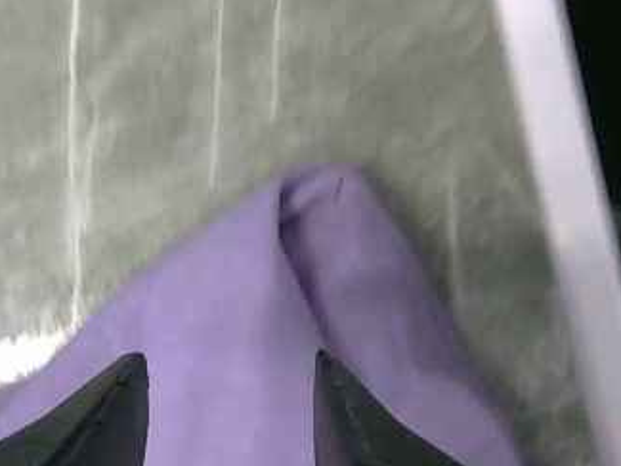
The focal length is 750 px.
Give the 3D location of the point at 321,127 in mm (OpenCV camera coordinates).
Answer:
(3, -30, 219)

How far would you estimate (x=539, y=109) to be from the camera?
13.0 cm

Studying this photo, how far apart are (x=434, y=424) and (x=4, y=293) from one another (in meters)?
0.134

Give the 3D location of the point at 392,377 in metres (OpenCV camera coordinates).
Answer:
(0.023, 0.041, 0.214)

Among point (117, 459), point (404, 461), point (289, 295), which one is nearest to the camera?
point (404, 461)

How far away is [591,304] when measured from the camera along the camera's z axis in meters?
0.128

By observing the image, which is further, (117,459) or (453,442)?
(453,442)

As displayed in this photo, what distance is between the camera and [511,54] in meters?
0.133

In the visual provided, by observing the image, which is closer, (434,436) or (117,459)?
(117,459)

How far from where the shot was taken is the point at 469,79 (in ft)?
0.712

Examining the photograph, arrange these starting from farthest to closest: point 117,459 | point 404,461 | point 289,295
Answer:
1. point 289,295
2. point 117,459
3. point 404,461

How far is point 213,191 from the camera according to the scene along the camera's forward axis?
0.726ft

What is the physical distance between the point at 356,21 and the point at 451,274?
0.077 metres

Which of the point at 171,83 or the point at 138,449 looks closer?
the point at 138,449

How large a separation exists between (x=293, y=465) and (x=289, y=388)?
0.074 feet

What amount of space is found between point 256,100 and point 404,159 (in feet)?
0.150

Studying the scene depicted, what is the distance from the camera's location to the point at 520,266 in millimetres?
215

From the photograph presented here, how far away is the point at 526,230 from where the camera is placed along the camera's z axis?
0.706ft

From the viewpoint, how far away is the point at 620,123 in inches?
6.47

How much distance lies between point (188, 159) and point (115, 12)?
49 mm

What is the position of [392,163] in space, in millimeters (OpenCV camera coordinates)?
(23, -20, 218)

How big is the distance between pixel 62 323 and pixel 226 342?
0.056 meters

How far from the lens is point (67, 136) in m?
0.224
